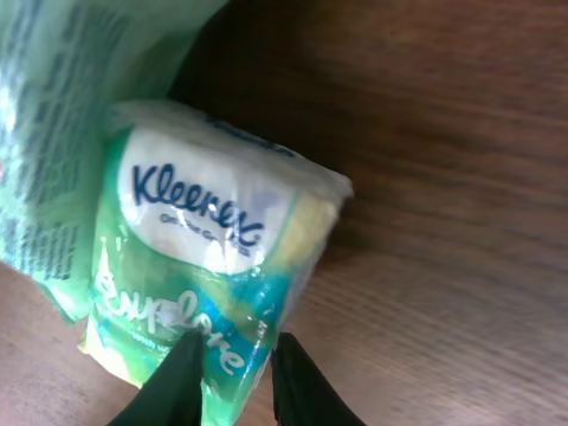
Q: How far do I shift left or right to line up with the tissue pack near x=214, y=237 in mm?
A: left 4
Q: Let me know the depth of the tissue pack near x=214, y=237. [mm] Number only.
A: 75
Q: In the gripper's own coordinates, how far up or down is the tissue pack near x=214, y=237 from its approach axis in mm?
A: up 35
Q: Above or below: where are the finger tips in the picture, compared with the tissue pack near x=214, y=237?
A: below
